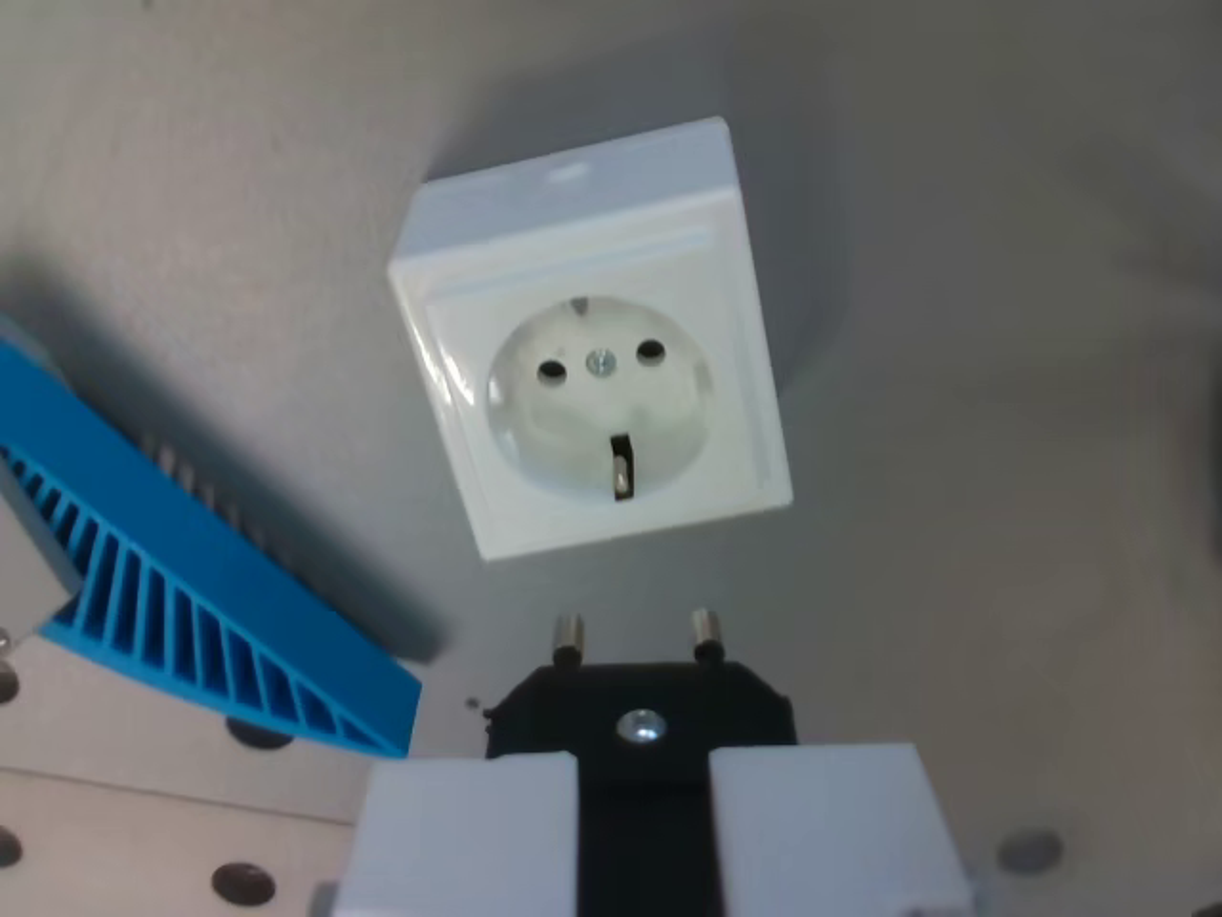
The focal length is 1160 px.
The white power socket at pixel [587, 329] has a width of 5.8 centimeters.
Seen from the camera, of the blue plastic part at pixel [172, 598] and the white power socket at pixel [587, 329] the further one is the blue plastic part.
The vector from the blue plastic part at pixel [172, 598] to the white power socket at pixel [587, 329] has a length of 10.7 centimeters.
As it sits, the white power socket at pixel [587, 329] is 5.2 centimeters tall.
